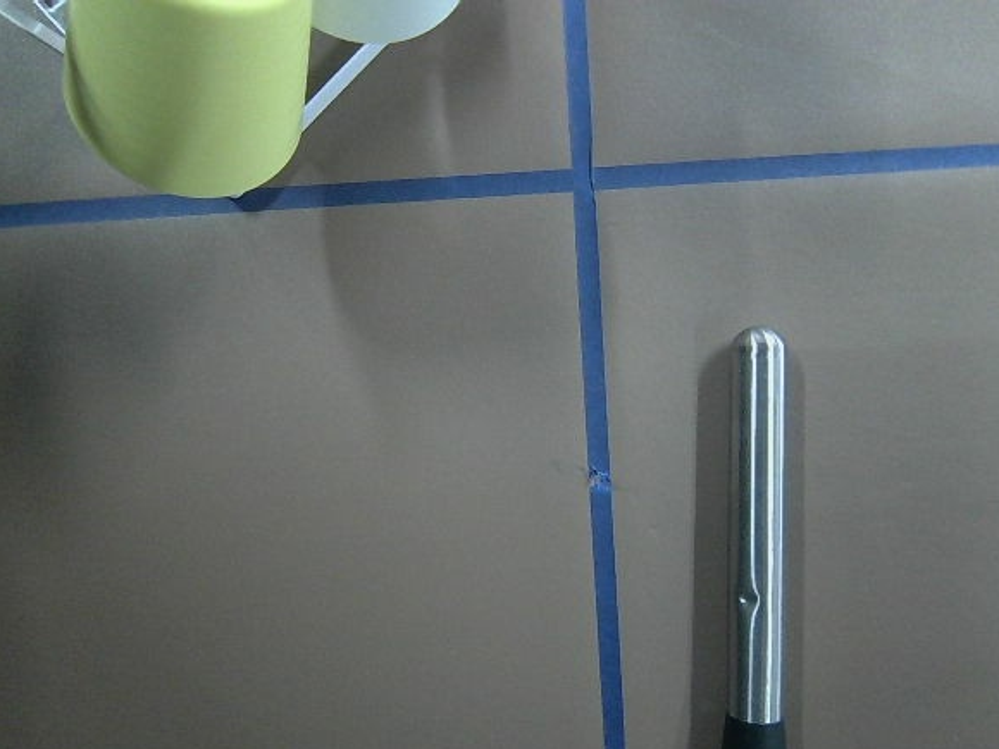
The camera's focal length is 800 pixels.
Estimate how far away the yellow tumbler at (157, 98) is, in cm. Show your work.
True size ≈ 7.1 cm
Opposite edges: (64, 98), (304, 98)
Size in the image = 304 − 64 = 240 px
Distance = focal length × true size ÷ size in the image = 800 × 7.1 ÷ 240 = 23.7 cm
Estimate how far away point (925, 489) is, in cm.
36.7
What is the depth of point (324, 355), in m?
0.358
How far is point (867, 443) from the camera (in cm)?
36.5
